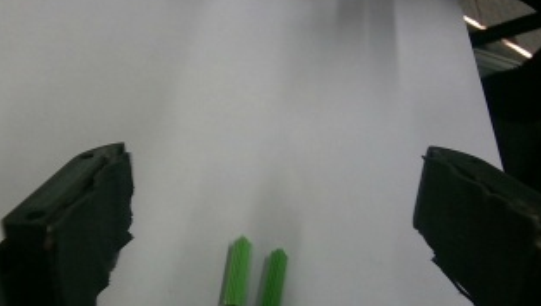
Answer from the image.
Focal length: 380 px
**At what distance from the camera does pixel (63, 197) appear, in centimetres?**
approx. 6.8 centimetres

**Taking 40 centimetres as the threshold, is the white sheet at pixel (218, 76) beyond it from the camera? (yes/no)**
no

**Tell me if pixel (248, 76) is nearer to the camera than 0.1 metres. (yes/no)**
no

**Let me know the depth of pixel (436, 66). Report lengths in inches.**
approx. 9.4 inches

